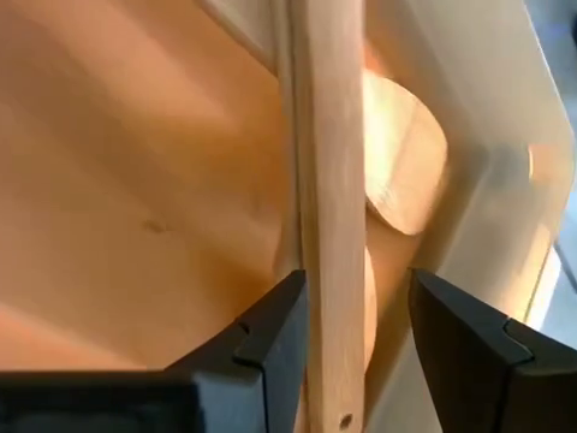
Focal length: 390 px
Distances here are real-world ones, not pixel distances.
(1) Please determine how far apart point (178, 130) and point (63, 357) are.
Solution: I get 7.9 centimeters.
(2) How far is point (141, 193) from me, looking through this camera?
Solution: Depth: 13.3 centimeters.
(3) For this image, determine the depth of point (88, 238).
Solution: Close to 12.5 centimeters.
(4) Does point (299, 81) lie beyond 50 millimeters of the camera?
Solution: Yes
